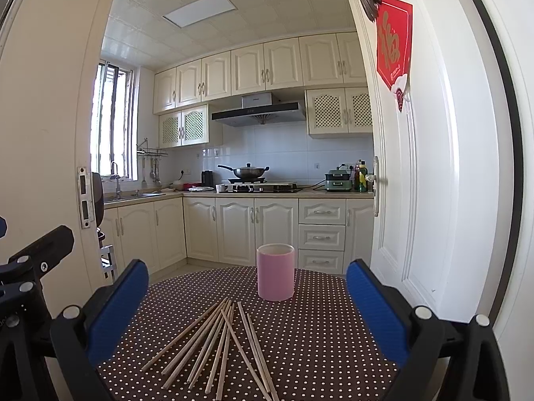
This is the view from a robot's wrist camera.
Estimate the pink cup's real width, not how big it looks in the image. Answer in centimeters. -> 7.5
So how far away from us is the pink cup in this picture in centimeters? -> 46.6
